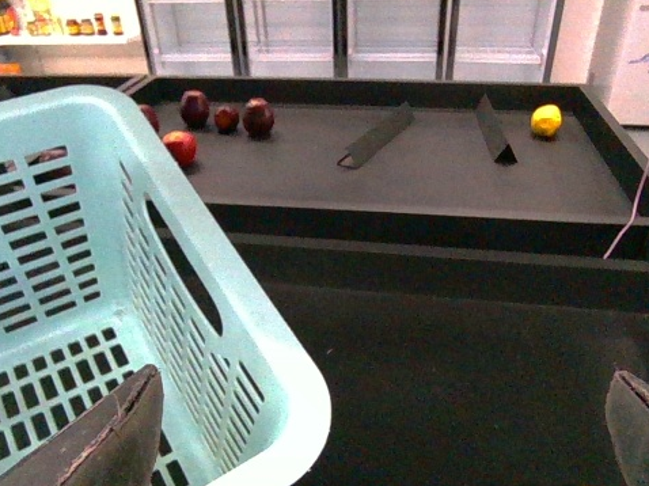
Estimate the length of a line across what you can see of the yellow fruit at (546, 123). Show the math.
Actual size ≈ 8.2 cm
Edge pixels: (546, 105), (546, 139)
Apparent size = 139 - 105 = 34 px
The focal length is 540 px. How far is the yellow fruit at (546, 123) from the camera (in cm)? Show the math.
Distance = focal length × actual size / apparent size = 540 × 8.2 / 34 = 130.2 cm
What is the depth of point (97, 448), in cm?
7.6
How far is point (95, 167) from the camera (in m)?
0.37
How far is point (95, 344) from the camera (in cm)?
44.3
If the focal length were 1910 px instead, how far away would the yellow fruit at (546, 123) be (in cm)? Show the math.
Distance = focal length × actual size / apparent size = 1910 × 8.2 / 34 = 460.6 cm
